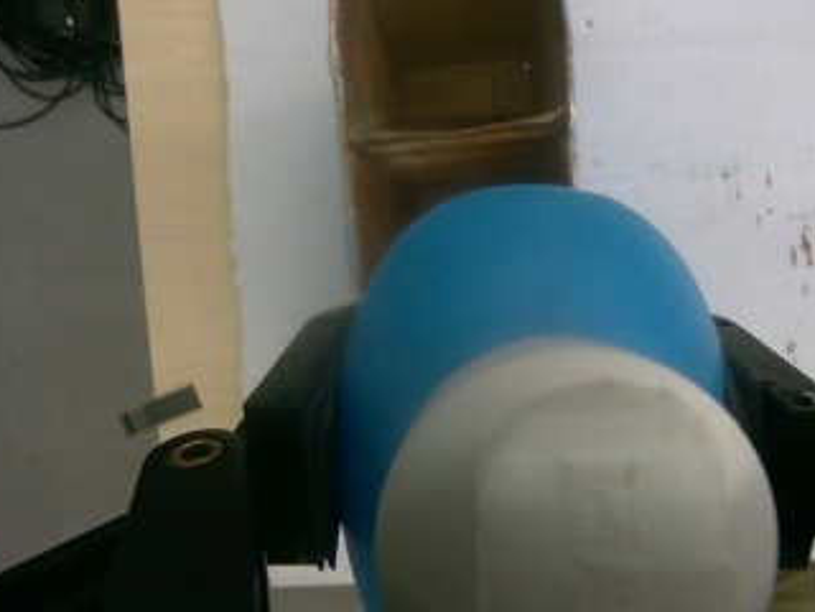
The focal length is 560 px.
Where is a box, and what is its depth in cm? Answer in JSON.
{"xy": [452, 67], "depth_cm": 40.8}
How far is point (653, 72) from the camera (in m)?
0.405
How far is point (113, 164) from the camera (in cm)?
112.1
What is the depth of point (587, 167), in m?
0.409
